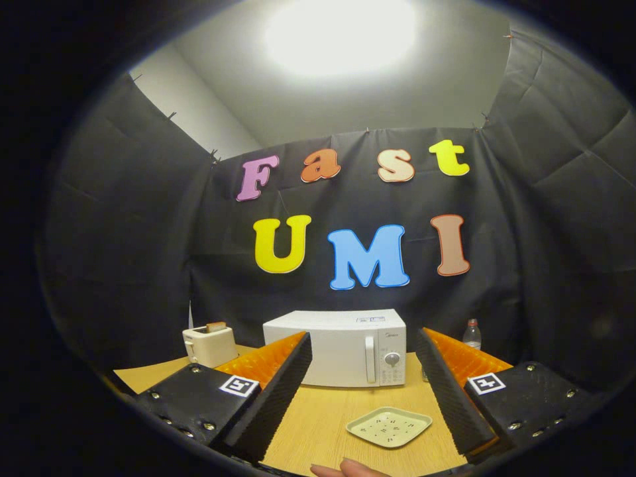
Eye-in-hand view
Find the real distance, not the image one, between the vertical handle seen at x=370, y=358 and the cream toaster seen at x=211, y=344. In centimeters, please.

55.8

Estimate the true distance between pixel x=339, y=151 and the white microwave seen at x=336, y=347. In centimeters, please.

109.3

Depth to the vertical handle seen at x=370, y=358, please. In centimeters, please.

45.7

